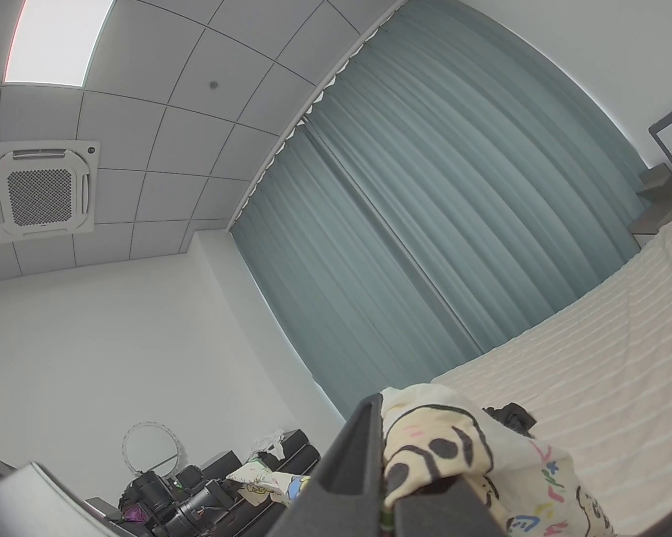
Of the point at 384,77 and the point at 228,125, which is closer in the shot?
the point at 384,77

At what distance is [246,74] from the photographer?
5.291ft

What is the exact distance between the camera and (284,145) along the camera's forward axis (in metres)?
2.436

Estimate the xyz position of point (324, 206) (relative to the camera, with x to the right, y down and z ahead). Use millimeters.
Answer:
(-106, -548, 2227)

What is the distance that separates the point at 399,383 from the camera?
2.016 metres

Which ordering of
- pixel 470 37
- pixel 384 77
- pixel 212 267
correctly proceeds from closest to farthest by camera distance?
1. pixel 470 37
2. pixel 384 77
3. pixel 212 267

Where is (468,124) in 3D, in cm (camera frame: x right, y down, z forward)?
(86.7, -98.1, 141.9)

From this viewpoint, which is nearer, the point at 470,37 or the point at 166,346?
the point at 470,37

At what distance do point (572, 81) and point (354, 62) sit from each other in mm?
1736

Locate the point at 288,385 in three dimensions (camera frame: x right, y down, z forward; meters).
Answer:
(-0.491, 1.159, 2.424)

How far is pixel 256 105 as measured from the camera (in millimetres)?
1918

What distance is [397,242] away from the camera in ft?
6.101

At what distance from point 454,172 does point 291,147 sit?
1609 mm

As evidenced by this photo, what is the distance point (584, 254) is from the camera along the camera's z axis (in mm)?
1113

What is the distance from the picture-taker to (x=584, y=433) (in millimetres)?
371

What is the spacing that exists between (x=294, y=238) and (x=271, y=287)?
66.5 centimetres

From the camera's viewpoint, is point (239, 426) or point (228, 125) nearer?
point (228, 125)

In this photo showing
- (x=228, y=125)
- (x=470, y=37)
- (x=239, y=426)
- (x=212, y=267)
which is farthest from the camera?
(x=212, y=267)

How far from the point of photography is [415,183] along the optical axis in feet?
5.624

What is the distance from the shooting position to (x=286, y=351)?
8.730ft

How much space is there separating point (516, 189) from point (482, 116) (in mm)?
547

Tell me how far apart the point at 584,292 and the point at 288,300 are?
8.450 feet

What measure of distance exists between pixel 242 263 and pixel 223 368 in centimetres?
120.6
